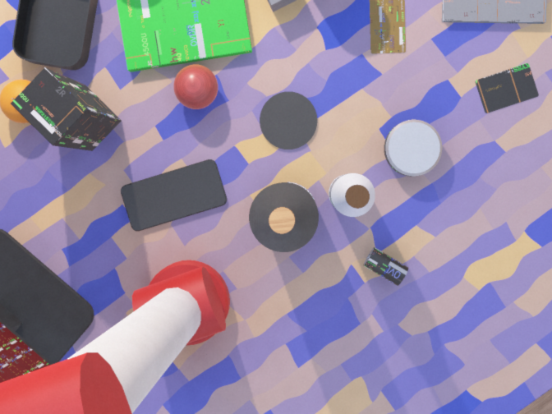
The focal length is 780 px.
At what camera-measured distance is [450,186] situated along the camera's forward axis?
119.8cm

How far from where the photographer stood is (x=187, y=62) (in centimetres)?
120.6

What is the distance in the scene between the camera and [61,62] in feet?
3.977

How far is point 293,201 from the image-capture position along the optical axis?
0.939m

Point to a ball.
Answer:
[195, 86]

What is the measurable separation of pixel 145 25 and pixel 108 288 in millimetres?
412

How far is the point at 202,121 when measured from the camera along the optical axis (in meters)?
1.210

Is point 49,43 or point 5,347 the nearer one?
point 5,347

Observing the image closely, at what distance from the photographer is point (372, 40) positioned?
119.4 centimetres

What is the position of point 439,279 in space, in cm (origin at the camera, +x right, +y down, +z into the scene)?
(25.4, 11.3, 120.4)

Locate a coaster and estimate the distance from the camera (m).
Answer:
(288, 120), 1.200 m

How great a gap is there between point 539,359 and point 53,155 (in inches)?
32.30

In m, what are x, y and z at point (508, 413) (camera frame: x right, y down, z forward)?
(0.363, 0.322, 1.207)

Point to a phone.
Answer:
(173, 195)

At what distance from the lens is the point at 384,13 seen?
1.192m

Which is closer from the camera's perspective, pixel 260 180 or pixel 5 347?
pixel 5 347

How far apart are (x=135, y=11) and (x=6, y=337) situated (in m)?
0.519

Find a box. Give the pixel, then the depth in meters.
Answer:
(65, 111), 1.025 meters

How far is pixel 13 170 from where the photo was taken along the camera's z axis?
4.016ft

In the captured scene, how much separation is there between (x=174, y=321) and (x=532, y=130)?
2.092 ft
